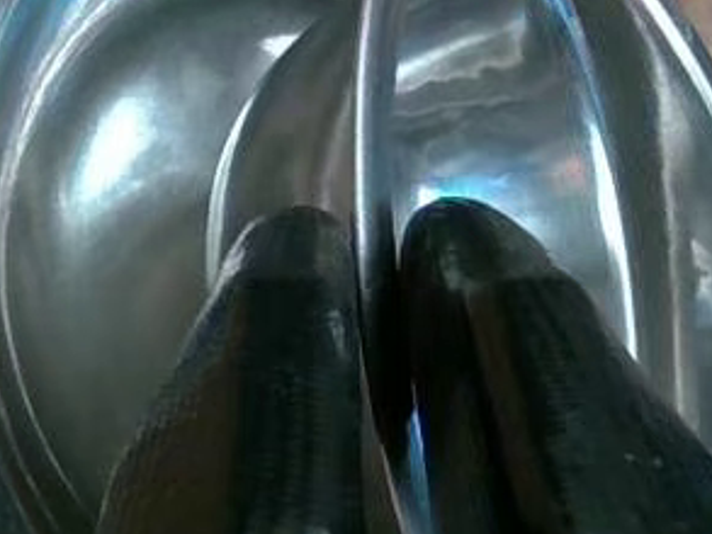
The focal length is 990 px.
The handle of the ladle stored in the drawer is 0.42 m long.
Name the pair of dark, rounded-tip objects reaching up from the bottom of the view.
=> Gripper fingers
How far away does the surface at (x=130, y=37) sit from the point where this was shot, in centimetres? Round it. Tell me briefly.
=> About 16 cm from the camera.
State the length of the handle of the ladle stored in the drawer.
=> The ladle's handle is 0.42 m long.
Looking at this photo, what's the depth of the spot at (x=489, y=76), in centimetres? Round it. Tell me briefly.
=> The spot at (x=489, y=76) sits about 18 cm away.
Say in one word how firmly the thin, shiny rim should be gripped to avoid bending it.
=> Gently
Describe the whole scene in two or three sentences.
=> Two dark gripper fingers extend from the bottom of the view, on either side of a thin, upright shiny edge. Around them are curved, polished silver surfaces that look like metal bowls, with bright highlights and reflections.
